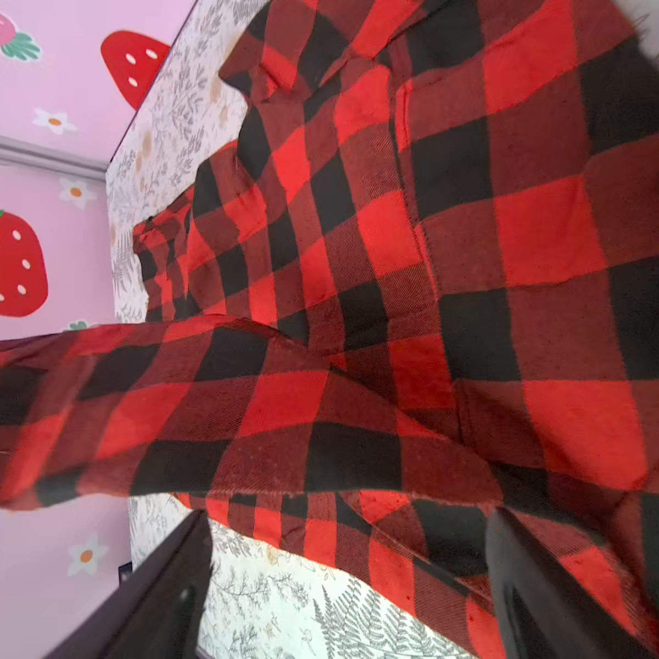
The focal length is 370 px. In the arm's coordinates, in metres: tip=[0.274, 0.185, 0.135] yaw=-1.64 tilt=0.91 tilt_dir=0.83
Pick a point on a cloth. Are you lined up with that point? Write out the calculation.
Cloth: at (540, 243)
Where the gripper would land if it went straight down: (517, 441)
Error right in the picture ≈ 0.016 m
Error up in the picture ≈ 0.083 m
Picture right, in the arm's axes = (cos(yaw), sin(yaw)) = (cos(-1.64), sin(-1.64)) = (-0.069, -0.998)
Picture up, in the arm's axes = (-sin(yaw), cos(yaw)) = (0.998, -0.069)
Move = error right × picture right + error up × picture up = 0.016 × (-0.069, -0.998) + 0.083 × (0.998, -0.069) = (0.082, -0.022) m
New position = tip + move = (0.274, 0.185) + (0.082, -0.022) = (0.356, 0.163) m
Distance to move = √(0.082² + (-0.022)²) = 0.085 m
Lined up (within 0.02 m)? 0.085 ≥ 0.02, so no
